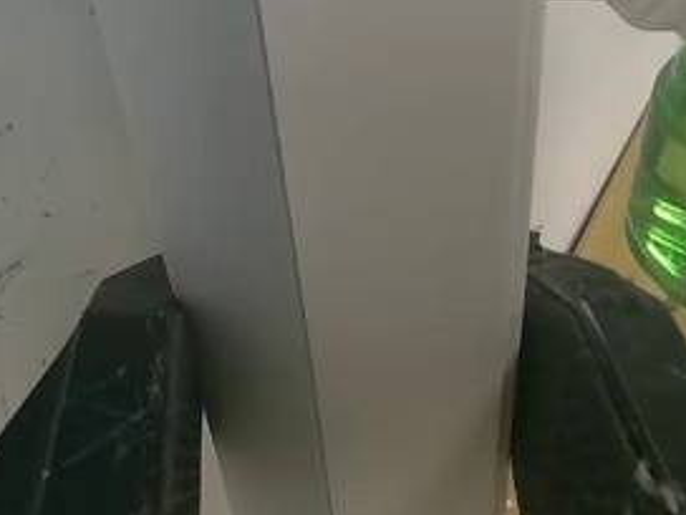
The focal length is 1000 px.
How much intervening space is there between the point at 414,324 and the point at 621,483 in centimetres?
2.2

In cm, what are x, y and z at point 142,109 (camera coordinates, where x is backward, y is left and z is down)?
(-7.3, 1.5, -1.1)

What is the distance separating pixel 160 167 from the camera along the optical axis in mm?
76

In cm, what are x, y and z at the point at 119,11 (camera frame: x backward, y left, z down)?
(-6.9, 1.6, -1.8)

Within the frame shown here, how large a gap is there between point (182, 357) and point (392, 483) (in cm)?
2.5

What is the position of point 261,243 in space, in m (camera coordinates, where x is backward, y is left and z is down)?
(-0.078, 0.007, -0.001)

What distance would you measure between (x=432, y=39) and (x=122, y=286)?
37 millimetres

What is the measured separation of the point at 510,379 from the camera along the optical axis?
0.278 feet

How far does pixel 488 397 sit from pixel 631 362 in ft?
0.06

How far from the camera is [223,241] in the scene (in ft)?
0.26

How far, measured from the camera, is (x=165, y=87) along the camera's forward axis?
0.235ft

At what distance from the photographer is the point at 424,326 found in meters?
0.08

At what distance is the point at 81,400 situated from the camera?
70 millimetres

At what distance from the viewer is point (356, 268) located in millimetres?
78

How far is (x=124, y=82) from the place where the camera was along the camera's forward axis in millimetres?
72

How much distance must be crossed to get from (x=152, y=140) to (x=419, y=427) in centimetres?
3.5

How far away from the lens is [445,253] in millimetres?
77
